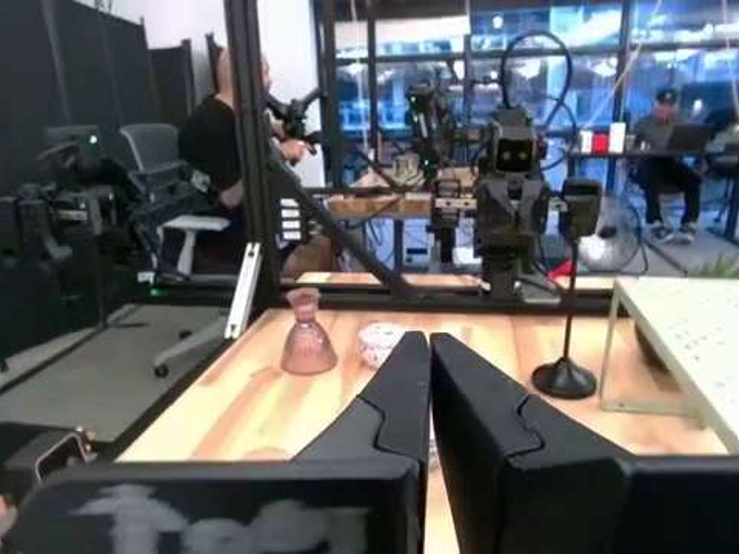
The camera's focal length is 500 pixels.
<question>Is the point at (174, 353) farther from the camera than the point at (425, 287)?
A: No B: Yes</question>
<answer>B</answer>
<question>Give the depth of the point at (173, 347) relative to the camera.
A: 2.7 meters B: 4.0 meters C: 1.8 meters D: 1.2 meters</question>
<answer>A</answer>
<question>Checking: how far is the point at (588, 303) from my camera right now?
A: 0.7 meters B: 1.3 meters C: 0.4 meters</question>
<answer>A</answer>
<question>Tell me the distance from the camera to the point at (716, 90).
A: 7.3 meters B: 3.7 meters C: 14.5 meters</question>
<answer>B</answer>
